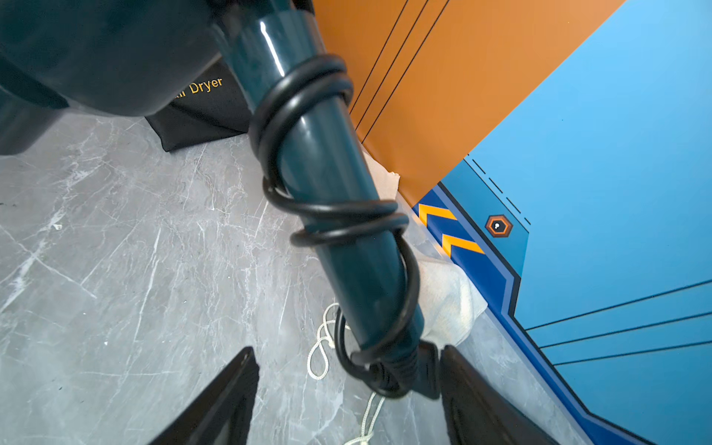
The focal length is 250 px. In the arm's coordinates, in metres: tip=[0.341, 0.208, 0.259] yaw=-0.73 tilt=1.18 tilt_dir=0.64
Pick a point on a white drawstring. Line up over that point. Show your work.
White drawstring: at (319, 346)
Where the gripper would land: (249, 403)
Offset right in the picture: about 0.073 m
Offset up in the picture: about 0.060 m
Picture right, in the arm's axes = (cos(yaw), sin(yaw)) = (cos(-0.73), sin(-0.73)) = (0.745, -0.667)
Picture up, in the arm's axes = (-sin(yaw), cos(yaw)) = (0.667, 0.745)
Move = offset right * picture right + offset up * picture up = 0.073 * (0.745, -0.667) + 0.060 * (0.667, 0.745) = (0.094, -0.004) m
Target = tip + move = (0.341, 0.208) + (0.094, -0.004) = (0.435, 0.204) m
Length of the move = sqrt(0.094^2 + (-0.004)^2) = 0.094 m
Already lined up (within 0.02 m)? 0.094 >= 0.02, so no
